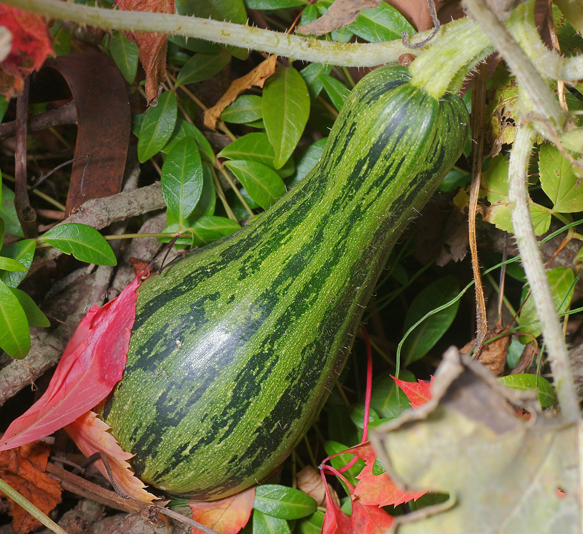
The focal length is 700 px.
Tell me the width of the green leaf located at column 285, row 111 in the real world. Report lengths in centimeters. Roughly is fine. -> 2 cm
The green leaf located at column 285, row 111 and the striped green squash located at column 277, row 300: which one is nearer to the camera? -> The striped green squash
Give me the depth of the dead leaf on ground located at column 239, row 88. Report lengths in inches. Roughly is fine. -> 13 in
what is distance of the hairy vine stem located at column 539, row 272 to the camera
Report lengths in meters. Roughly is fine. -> 0.24 m
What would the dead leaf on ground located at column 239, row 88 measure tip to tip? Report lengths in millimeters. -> 46 mm
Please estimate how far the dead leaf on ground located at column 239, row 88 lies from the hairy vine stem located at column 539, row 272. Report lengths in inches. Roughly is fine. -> 7 in
